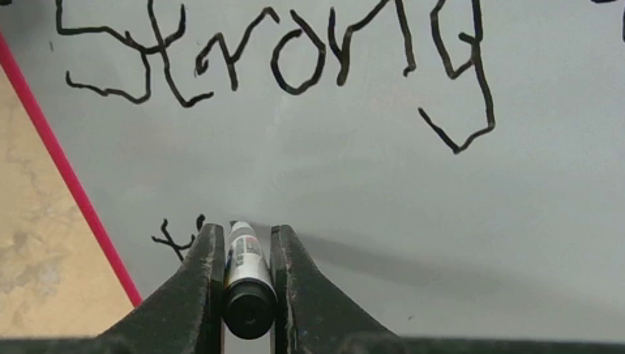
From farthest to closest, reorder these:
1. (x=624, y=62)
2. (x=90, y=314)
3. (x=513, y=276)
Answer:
(x=90, y=314) → (x=513, y=276) → (x=624, y=62)

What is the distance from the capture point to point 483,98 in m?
0.185

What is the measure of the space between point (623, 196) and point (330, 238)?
0.337 ft

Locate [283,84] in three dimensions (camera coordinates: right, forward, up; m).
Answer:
(-0.010, 0.189, 0.031)

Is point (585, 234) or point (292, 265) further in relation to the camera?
point (585, 234)

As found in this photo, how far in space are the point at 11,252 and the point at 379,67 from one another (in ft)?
1.271

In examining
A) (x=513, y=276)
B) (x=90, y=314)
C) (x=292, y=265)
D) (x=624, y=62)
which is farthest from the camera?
(x=90, y=314)

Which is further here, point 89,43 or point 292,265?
point 89,43

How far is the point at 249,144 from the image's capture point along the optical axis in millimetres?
205

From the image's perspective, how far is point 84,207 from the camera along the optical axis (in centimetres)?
23.4

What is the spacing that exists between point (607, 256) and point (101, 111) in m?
0.194

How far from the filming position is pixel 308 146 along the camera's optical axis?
204mm

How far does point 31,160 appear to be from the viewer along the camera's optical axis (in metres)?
0.491

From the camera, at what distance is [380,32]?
0.175 metres

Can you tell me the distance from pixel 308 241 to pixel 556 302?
0.101 metres

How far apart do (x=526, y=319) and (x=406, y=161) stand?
0.305ft

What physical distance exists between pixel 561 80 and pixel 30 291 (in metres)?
0.397

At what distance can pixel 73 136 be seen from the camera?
0.211 m

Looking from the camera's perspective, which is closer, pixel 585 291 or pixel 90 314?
pixel 585 291

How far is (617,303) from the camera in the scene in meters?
0.231

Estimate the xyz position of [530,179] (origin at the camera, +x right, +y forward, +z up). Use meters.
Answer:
(0.074, 0.201, -0.001)

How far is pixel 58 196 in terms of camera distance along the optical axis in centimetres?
46.3

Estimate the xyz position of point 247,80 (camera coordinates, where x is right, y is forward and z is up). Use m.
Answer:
(-0.022, 0.190, 0.032)
